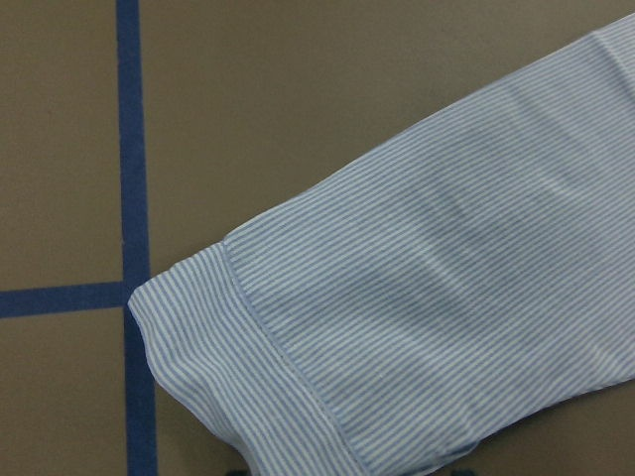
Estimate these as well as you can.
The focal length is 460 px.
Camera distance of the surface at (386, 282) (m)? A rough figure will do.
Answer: Its depth is about 0.19 m.
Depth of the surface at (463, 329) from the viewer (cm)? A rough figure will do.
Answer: The surface at (463, 329) sits about 19 cm away.
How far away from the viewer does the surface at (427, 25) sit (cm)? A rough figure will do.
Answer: Somewhere near 24 cm.
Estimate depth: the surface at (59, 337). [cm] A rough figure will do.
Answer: Roughly 17 cm from the viewpoint.
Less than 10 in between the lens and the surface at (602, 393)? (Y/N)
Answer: Y
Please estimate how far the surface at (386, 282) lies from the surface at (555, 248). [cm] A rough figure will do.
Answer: 9 cm or so.
